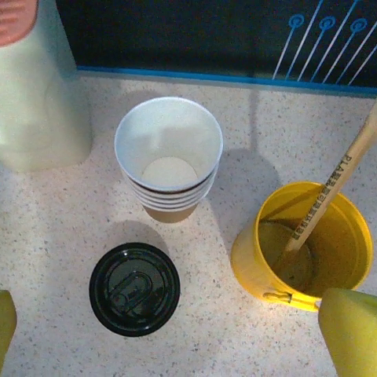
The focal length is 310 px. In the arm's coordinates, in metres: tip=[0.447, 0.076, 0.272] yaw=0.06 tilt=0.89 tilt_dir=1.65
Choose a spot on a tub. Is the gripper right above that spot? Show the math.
Tub: pixel (246, 254)
Going straight down, the gripper lands at: (169, 324)
Error right in the picture ≈ 0.072 m
Error up in the picture ≈ 0.058 m
Picture right, in the arm's axes = (cos(yaw), sin(yaw)) = (cos(0.06), sin(0.06)) = (0.998, 0.060)
Picture up, in the arm's axes = (-sin(yaw), cos(yaw)) = (-0.060, 0.998)
Move = error right × picture right + error up × picture up = 0.072 × (0.998, 0.060) + 0.058 × (-0.060, 0.998) = (0.068, 0.062) m
Goal = tip + move = (0.447, 0.076) + (0.068, 0.062) = (0.515, 0.138) m
Distance to move = √(0.068² + 0.062²) = 0.092 m
Lined up (within 0.02 m)? 0.092 ≥ 0.02, so no
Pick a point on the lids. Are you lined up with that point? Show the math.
Lids: pixel (134, 288)
Going straight down, the gripper lands at: (169, 324)
Error right in the picture ≈ -0.036 m
Error up in the picture ≈ 0.034 m
Picture right, in the arm's axes = (cos(yaw), sin(yaw)) = (cos(0.06), sin(0.06)) = (0.998, 0.060)
Picture up, in the arm's axes = (-sin(yaw), cos(yaw)) = (-0.060, 0.998)
Move = error right × picture right + error up × picture up = -0.036 × (0.998, 0.060) + 0.034 × (-0.060, 0.998) = (-0.038, 0.032) m
Goal = tip + move = (0.447, 0.076) + (-0.038, 0.032) = (0.409, 0.108) m
Distance to move = √((-0.038)² + 0.032²) = 0.050 m
Lined up (within 0.02 m)? 0.050 ≥ 0.02, so no
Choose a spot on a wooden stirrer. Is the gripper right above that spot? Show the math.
Wooden stirrer: pixel (352, 161)
Going straight down, the gripper lands at: (169, 324)
Error right in the picture ≈ 0.143 m
Error up in the picture ≈ 0.112 m
Picture right, in the arm's axes = (cos(yaw), sin(yaw)) = (cos(0.06), sin(0.06)) = (0.998, 0.060)
Picture up, in the arm's axes = (-sin(yaw), cos(yaw)) = (-0.060, 0.998)
Move = error right × picture right + error up × picture up = 0.143 × (0.998, 0.060) + 0.112 × (-0.060, 0.998) = (0.136, 0.120) m
Goal = tip + move = (0.447, 0.076) + (0.136, 0.120) = (0.583, 0.196) m
Distance to move = √(0.136² + 0.120²) = 0.181 m
Lined up (within 0.02 m)? 0.181 ≥ 0.02, so no
